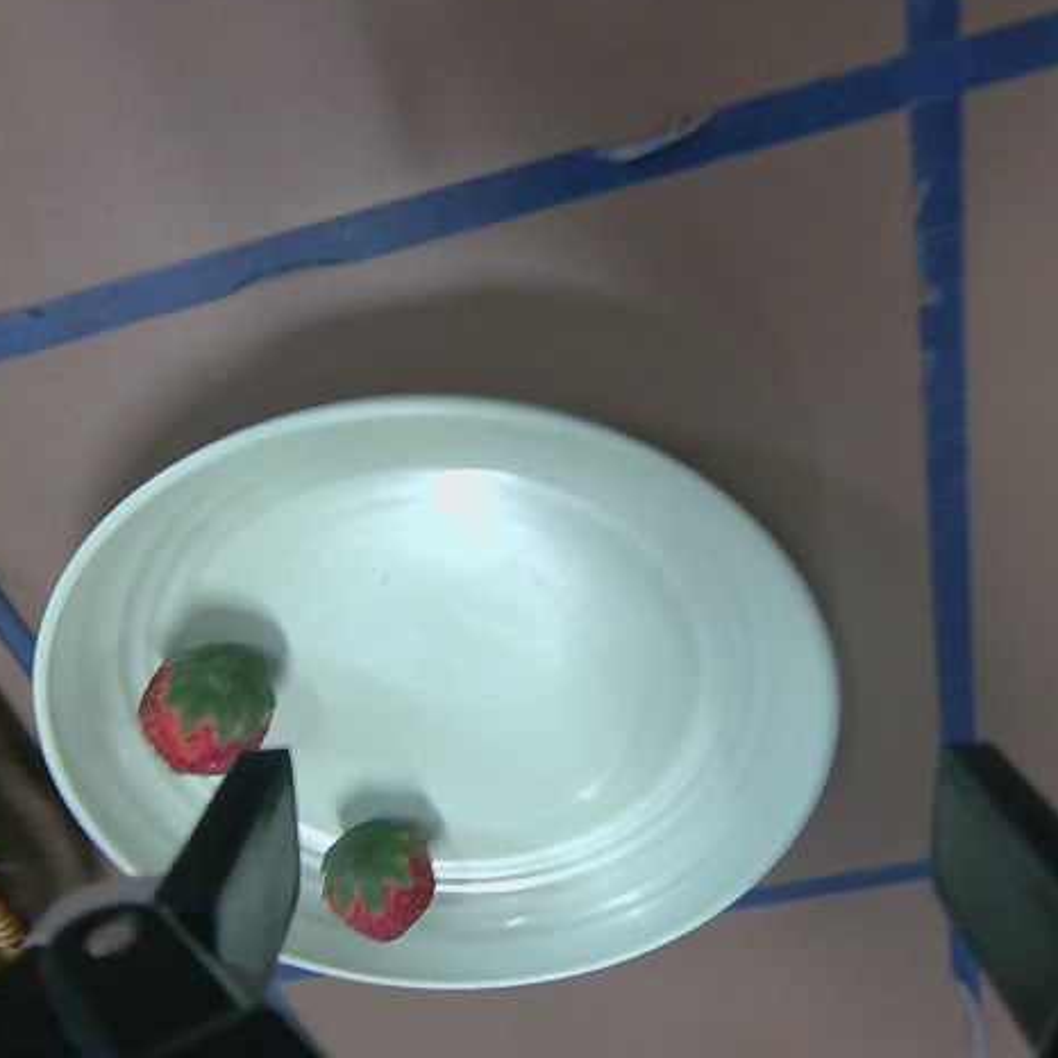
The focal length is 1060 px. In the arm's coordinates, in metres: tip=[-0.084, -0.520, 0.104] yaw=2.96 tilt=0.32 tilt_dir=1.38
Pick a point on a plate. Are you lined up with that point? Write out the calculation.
Plate: pixel (555, 655)
Going straight down, the gripper lands at: (594, 486)
Gap right in the picture ≈ -0.010 m
Gap up in the picture ≈ -0.056 m
Picture right, in the arm's axes = (cos(yaw), sin(yaw)) = (cos(2.96), sin(2.96)) = (-0.984, 0.181)
Picture up, in the arm's axes = (-sin(yaw), cos(yaw)) = (-0.181, -0.984)
Move = gap right * picture right + gap up * picture up = -0.010 * (-0.984, 0.181) + (-0.056) * (-0.181, -0.984) = (0.020, 0.053) m
Target = tip + move = (-0.084, -0.520) + (0.020, 0.053) = (-0.064, -0.467) m
Distance to move = sqrt(0.020^2 + 0.053^2) = 0.057 m
Lined up (within 0.02 m)? 0.057 >= 0.02, so no
